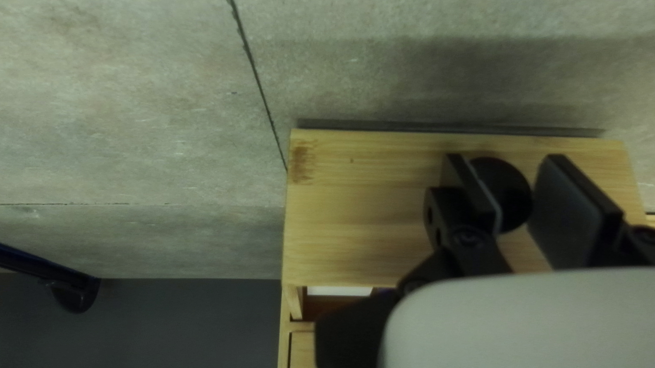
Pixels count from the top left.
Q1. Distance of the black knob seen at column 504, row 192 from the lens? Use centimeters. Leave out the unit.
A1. 16.2

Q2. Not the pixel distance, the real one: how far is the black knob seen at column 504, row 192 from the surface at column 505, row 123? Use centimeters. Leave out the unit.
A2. 5.9

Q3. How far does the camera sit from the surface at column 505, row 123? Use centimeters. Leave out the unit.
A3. 20.7

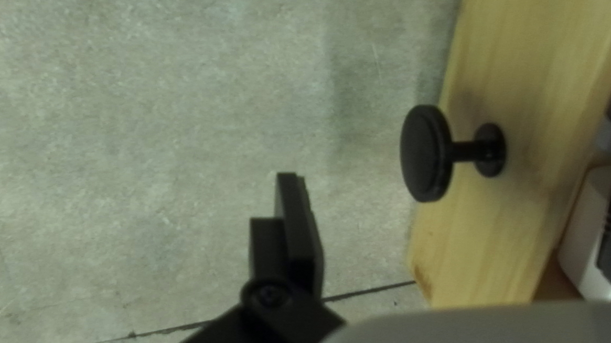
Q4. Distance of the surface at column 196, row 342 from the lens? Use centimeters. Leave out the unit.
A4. 10.0

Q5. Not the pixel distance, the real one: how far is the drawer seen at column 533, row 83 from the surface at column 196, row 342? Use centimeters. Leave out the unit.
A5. 11.7

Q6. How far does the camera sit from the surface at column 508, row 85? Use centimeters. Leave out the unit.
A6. 17.5

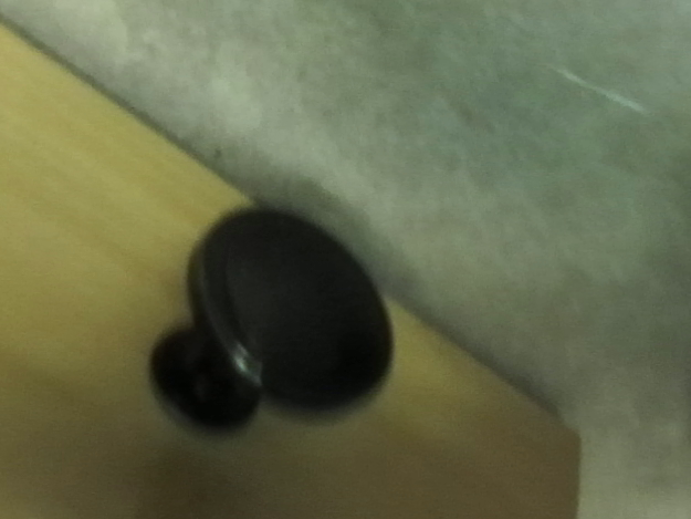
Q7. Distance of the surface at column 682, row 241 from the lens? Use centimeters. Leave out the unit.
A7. 19.0

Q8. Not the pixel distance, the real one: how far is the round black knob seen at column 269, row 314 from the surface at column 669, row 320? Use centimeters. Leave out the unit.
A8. 8.6

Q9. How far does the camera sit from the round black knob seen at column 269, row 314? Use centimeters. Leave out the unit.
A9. 15.0

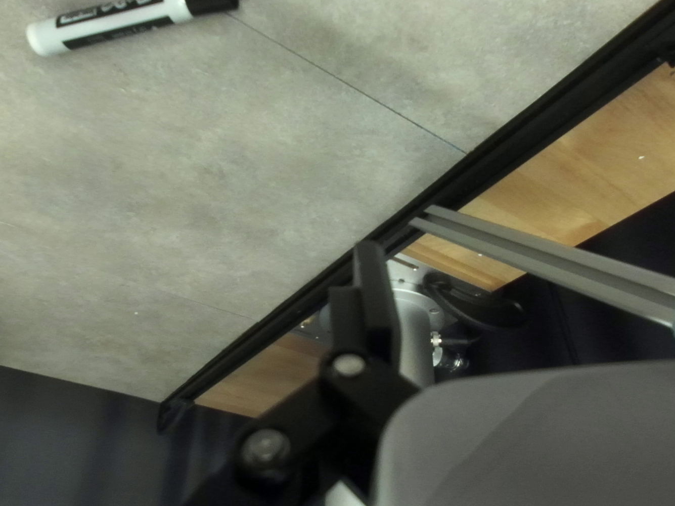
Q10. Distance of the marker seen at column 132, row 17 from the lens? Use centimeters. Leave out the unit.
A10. 27.9

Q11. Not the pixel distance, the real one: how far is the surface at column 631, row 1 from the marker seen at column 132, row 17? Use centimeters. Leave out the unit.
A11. 25.5

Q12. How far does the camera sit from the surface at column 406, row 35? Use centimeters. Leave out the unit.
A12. 30.0

